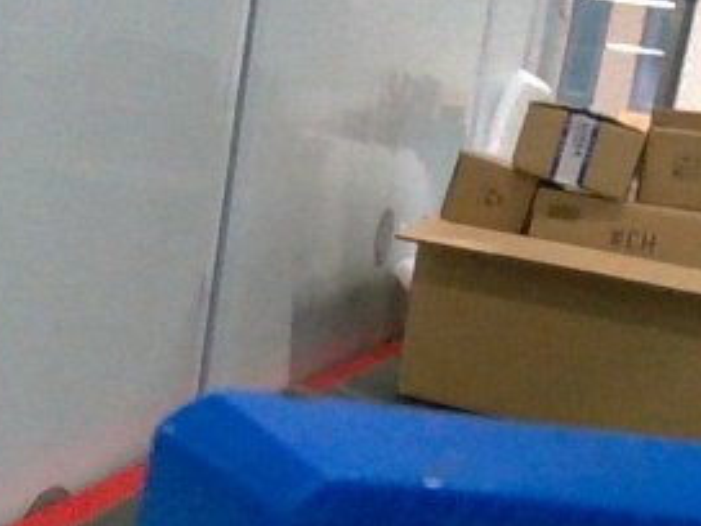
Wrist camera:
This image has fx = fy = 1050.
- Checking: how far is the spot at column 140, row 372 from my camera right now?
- Roughly 107.1 cm.
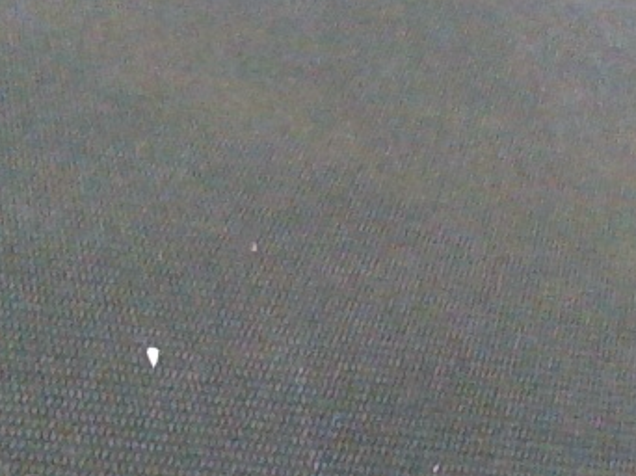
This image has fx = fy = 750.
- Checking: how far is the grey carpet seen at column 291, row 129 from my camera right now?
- Roughly 23.4 cm.
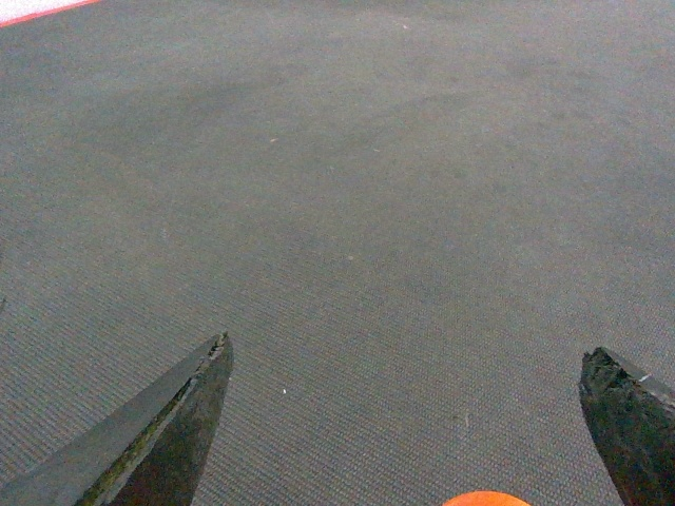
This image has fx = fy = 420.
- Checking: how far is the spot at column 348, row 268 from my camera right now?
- Roughly 29.3 cm.
